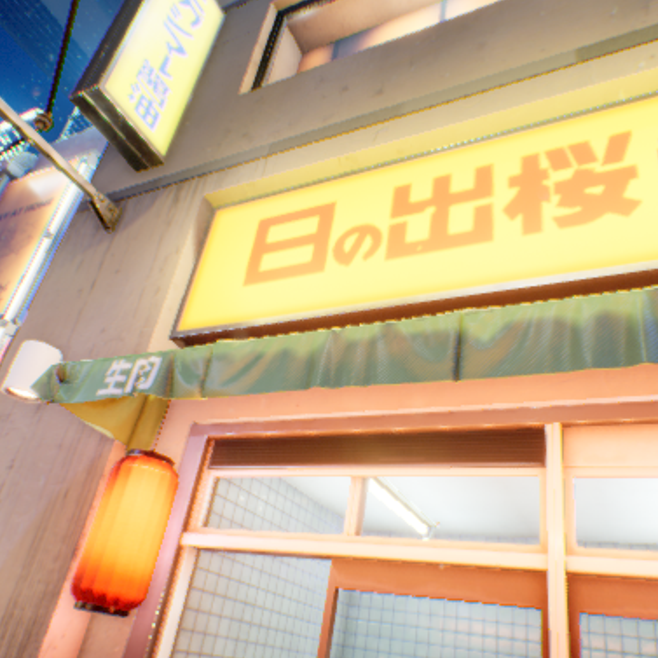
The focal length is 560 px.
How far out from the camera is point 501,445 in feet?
9.88

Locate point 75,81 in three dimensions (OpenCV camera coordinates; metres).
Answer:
(-12.86, -12.48, 30.11)

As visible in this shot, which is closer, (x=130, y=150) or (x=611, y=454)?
(x=611, y=454)

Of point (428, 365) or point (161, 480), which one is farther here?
point (161, 480)

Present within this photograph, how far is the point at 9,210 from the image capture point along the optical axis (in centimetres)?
1372

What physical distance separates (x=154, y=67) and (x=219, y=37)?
1388mm

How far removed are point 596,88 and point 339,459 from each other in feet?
9.58

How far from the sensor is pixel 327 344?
255 cm

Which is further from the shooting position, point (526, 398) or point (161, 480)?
point (161, 480)

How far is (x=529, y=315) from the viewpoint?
85.2 inches

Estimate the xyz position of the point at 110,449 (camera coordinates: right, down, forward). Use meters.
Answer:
(-1.53, 0.86, 3.91)

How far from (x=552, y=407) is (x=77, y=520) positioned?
10.1 ft

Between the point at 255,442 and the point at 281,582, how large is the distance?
1795 millimetres

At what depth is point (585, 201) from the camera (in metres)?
3.41

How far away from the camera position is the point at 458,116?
4187 mm

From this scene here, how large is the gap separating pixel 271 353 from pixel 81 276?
11.3 feet

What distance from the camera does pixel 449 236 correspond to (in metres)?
3.75

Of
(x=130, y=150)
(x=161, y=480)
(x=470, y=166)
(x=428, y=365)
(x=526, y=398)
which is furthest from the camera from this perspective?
(x=130, y=150)

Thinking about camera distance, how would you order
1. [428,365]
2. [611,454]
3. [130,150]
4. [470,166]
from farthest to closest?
[130,150] → [470,166] → [611,454] → [428,365]

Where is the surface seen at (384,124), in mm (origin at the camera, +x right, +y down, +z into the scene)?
(445, -1578, 4530)

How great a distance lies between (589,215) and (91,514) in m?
3.67

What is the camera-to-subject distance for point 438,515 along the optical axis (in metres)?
5.28

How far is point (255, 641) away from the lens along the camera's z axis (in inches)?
172
